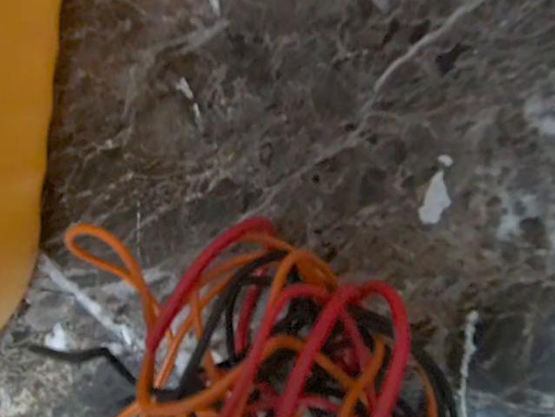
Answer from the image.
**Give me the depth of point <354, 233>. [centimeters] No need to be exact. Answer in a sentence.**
That's 14 centimetres.

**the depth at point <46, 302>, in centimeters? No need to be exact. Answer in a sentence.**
It's roughly 17 centimetres from the lens.

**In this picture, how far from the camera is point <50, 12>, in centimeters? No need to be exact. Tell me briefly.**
Estimated at 14 centimetres.

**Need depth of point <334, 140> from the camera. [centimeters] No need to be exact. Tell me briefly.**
14 centimetres, roughly.

